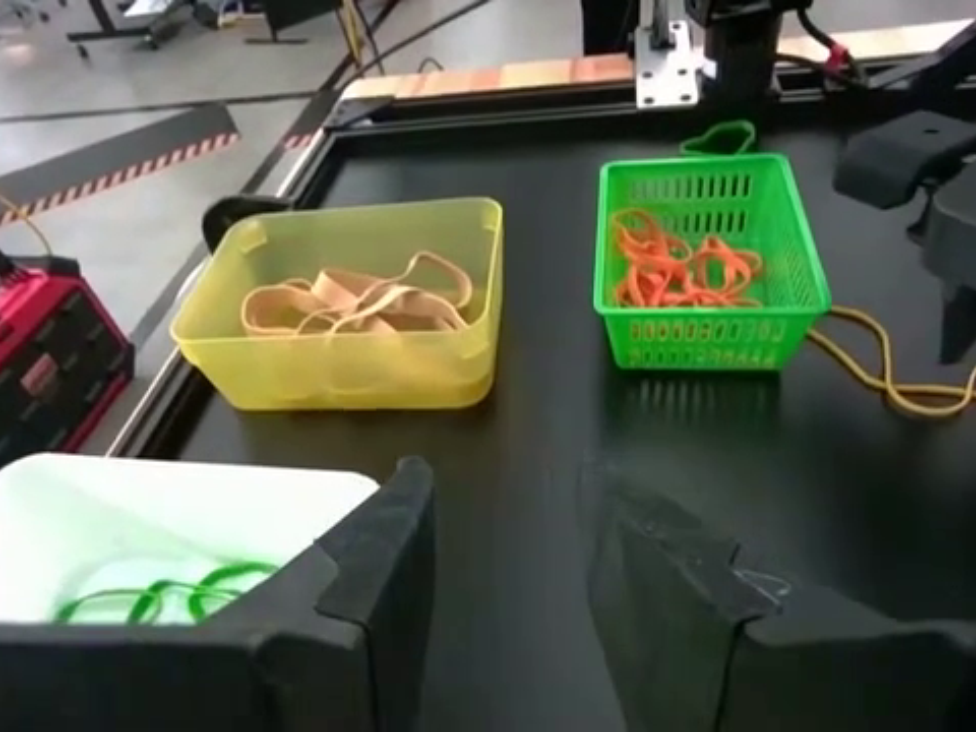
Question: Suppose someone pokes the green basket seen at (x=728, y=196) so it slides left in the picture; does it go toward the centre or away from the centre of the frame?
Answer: toward the centre

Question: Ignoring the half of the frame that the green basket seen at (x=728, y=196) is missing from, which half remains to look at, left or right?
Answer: right

